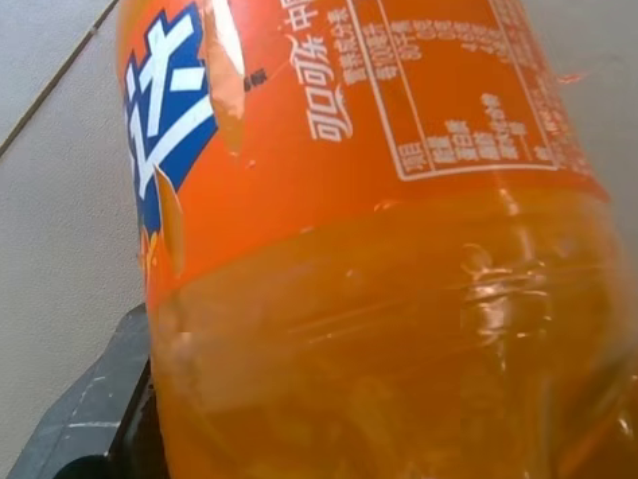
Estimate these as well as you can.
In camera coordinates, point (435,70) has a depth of 6.3 cm.
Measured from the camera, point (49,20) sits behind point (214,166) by 8.3 cm.
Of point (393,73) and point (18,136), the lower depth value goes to point (393,73).
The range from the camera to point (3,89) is 14.1 cm.
